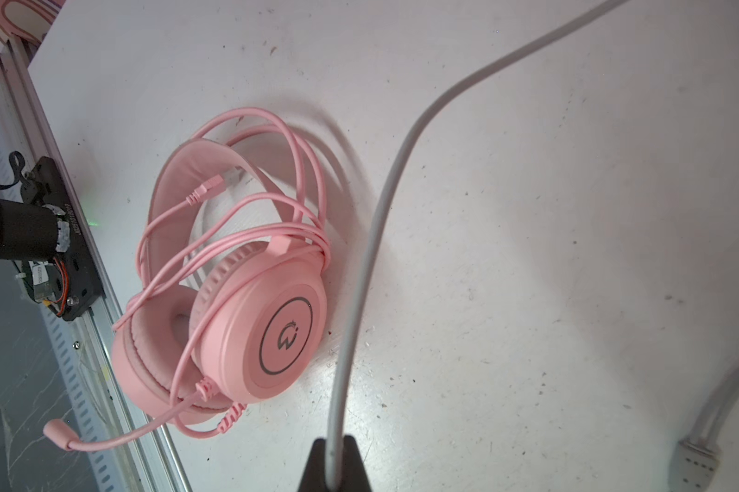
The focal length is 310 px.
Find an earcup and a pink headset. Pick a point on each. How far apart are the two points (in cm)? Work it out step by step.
Earcup: at (150, 340), depth ≈ 20.3 cm
Pink headset: at (191, 373), depth ≈ 19.2 cm
Difference across the image ≈ 3.6 cm
Depth difference = 20.3 - 19.2 = 1.1 cm
Straight-line distance = sqrt(difference across the image^2 + depth difference^2) = sqrt(3.6^2 + 1.1^2) = 3.8 cm
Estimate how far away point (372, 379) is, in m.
0.24
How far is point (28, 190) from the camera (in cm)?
39.7
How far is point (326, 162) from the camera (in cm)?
26.0
